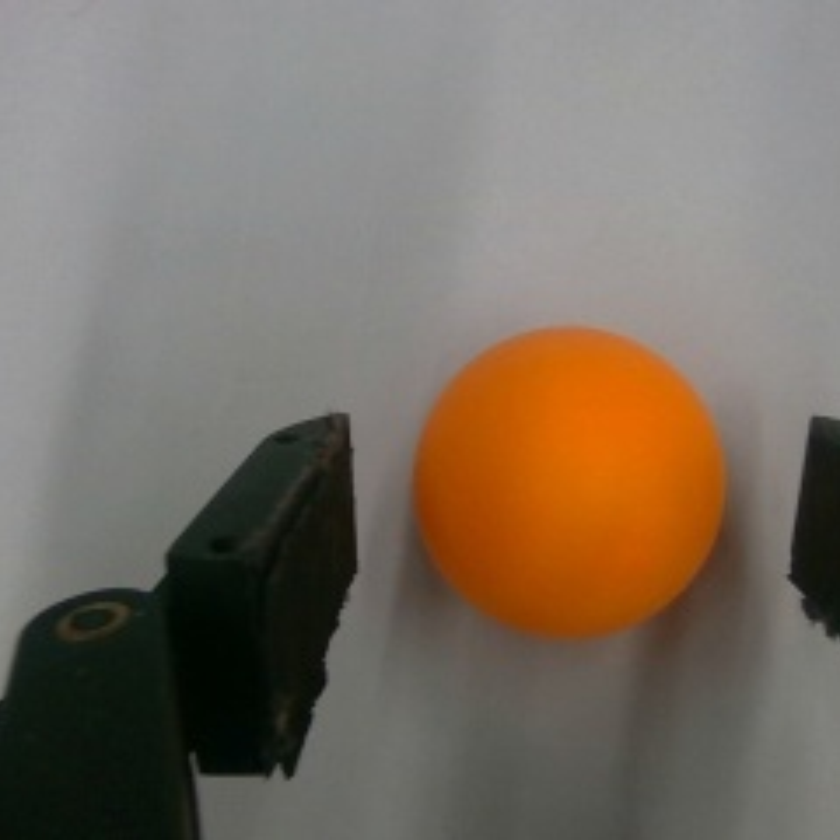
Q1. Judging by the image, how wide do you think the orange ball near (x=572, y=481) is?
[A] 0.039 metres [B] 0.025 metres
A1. A

